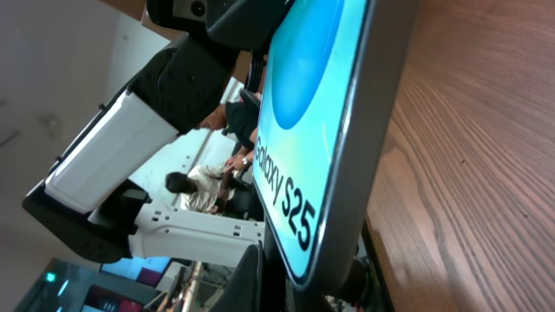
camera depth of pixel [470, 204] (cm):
35
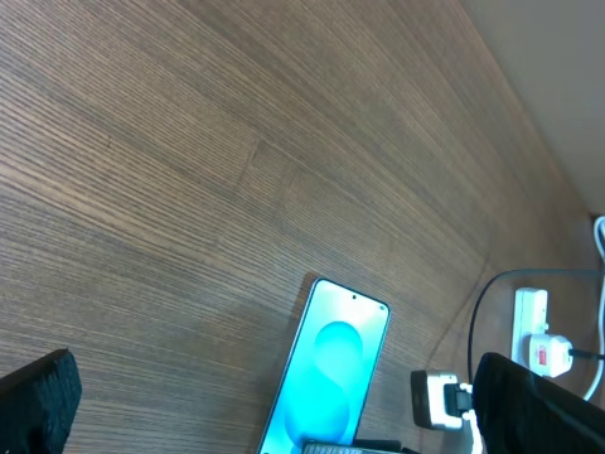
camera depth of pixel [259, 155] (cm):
28
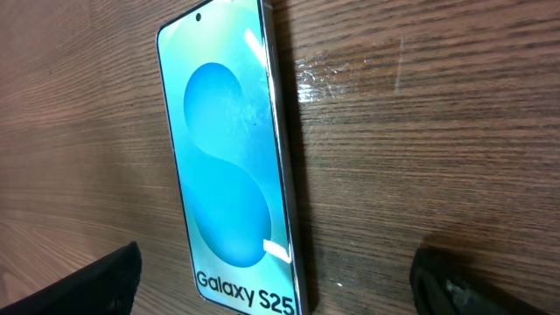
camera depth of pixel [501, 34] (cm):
8
